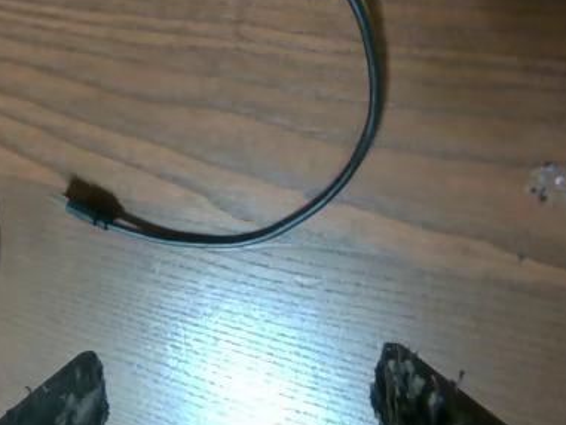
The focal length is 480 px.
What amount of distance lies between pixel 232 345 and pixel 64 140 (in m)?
0.137

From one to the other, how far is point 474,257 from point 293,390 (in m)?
0.102

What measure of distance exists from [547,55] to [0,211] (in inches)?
10.72

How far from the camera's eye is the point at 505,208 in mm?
200

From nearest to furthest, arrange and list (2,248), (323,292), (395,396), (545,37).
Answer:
(395,396) → (545,37) → (323,292) → (2,248)

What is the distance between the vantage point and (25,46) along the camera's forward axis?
24.0cm

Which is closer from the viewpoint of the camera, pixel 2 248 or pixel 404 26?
pixel 404 26

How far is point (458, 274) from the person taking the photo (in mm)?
207

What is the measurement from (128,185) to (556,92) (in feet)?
0.612

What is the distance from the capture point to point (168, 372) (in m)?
0.247

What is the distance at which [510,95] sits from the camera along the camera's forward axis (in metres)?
0.194

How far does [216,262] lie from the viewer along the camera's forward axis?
23.2cm

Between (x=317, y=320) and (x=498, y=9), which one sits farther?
(x=317, y=320)

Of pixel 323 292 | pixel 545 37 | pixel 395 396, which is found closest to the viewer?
pixel 395 396

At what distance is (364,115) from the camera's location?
0.207 meters

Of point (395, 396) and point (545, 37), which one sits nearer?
point (395, 396)

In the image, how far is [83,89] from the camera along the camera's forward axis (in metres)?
0.235

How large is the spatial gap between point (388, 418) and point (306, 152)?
138 mm

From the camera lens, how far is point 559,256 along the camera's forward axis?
198 millimetres

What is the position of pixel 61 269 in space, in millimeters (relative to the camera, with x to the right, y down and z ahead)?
(-123, 32, 254)

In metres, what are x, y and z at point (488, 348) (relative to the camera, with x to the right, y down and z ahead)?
(0.084, 0.056, 0.209)

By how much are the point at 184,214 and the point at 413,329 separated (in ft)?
0.381

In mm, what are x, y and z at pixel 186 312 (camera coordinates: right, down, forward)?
(-49, 51, 239)
